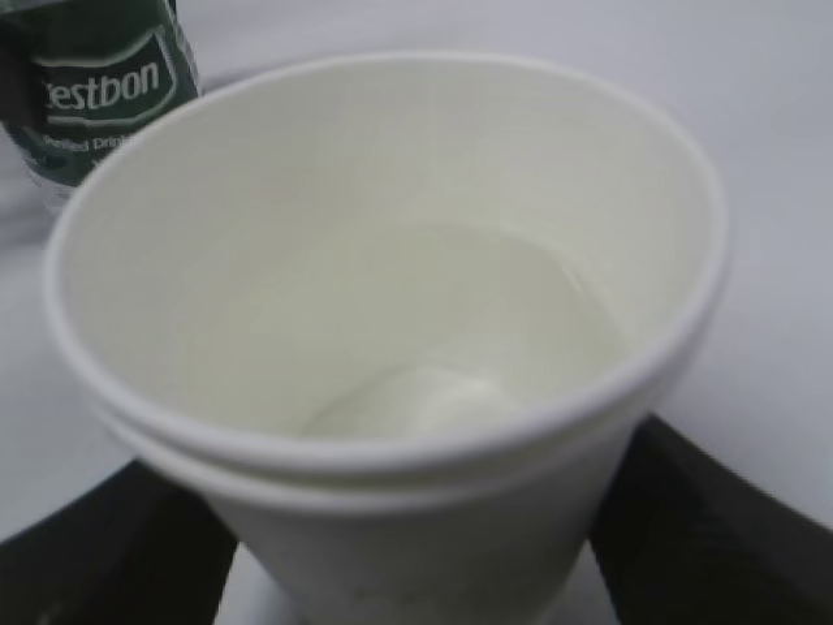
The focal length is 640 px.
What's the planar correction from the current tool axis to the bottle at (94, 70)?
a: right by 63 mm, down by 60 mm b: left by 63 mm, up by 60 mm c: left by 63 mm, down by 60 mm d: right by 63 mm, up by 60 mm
b
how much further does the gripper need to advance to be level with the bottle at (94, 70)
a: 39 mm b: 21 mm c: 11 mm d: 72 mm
a
